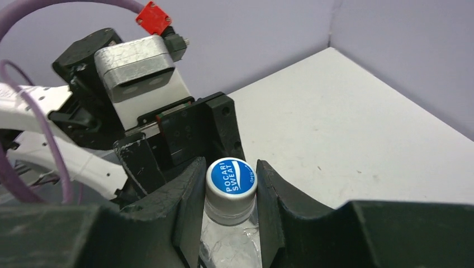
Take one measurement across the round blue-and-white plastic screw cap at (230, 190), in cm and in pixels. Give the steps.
Physical span ≈ 4.0 cm
Edges: (229, 225), (232, 157)
Span in the image = √((232 - 229)² + (225 - 157)²) = 68 px
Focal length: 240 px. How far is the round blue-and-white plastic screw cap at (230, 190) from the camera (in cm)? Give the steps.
Distance from the camera = focal length × physical span / span in the image = 240 × 4.0 / 68 = 14.1 cm
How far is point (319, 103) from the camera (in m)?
0.748
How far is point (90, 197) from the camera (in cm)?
67.2
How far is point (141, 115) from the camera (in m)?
0.186
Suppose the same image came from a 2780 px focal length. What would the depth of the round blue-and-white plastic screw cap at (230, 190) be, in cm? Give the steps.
Distance from the camera = focal length × physical span / span in the image = 2780 × 4.0 / 68 = 163.5 cm
